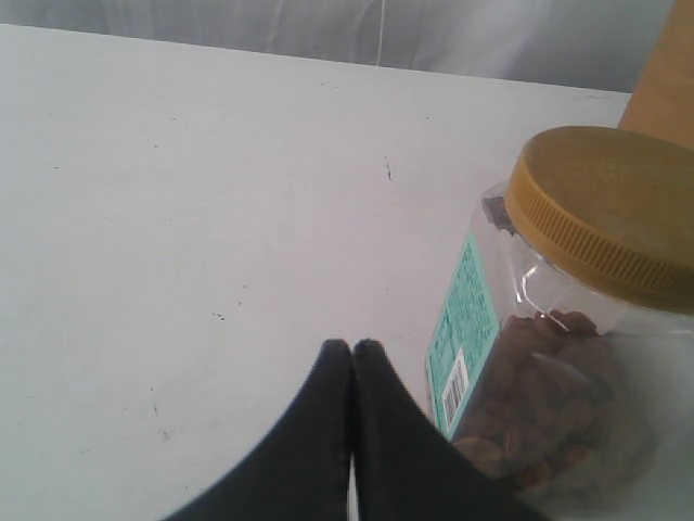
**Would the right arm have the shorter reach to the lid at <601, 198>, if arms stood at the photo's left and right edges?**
yes

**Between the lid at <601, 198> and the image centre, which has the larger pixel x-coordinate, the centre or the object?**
the object

